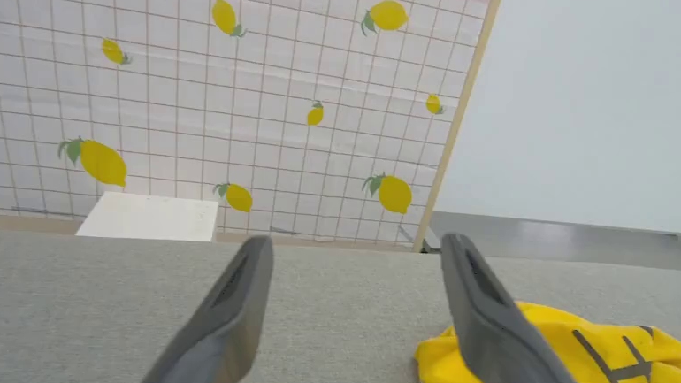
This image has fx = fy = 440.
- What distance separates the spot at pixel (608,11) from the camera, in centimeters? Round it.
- 104 cm
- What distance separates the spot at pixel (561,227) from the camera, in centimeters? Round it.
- 133 cm
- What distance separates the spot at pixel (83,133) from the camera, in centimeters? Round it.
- 79 cm
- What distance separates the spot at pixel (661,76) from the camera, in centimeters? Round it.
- 114 cm
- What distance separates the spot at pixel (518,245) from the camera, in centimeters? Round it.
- 131 cm
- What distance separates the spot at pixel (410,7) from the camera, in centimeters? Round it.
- 79 cm
